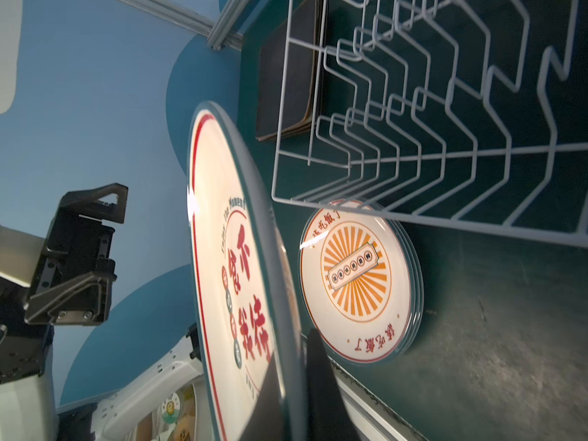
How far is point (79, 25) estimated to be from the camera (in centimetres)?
58.2

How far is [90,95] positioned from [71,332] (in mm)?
573

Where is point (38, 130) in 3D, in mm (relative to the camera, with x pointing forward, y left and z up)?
(567, 607, 200)

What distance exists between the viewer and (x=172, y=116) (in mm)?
717

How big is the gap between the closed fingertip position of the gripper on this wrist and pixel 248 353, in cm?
6.0

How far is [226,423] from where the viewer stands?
177 millimetres

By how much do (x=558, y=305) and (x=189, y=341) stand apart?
52.6cm

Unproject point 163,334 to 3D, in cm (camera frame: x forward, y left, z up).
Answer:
(76.7, 39.8, -32.3)

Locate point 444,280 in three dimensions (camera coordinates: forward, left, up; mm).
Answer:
(265, -158, -58)

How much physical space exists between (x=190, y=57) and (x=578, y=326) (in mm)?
925

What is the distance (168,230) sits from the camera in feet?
2.454

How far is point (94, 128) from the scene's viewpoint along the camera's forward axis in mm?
622

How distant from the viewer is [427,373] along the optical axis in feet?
0.921

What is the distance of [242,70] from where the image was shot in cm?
72.9

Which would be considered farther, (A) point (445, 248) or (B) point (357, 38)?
(B) point (357, 38)

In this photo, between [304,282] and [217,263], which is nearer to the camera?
[217,263]

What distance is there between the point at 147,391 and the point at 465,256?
1.793 feet

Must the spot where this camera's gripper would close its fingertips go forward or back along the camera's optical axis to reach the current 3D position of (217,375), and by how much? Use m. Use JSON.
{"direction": "forward", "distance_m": 0.098}

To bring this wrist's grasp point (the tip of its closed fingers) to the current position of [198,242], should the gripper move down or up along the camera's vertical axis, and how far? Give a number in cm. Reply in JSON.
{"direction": "up", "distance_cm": 2.8}

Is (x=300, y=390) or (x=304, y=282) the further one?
(x=304, y=282)

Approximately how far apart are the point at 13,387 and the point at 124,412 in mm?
170

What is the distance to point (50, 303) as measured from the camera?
24.4 centimetres

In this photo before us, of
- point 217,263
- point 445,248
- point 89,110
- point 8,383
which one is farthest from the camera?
point 89,110

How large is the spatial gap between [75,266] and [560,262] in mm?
465

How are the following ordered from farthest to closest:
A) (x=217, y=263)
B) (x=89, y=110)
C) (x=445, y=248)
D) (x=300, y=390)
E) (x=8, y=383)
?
(x=89, y=110)
(x=8, y=383)
(x=445, y=248)
(x=217, y=263)
(x=300, y=390)

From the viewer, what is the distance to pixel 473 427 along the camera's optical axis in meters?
0.245

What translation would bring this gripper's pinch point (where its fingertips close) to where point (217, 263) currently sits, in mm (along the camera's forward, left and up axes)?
(88, 57, 16)
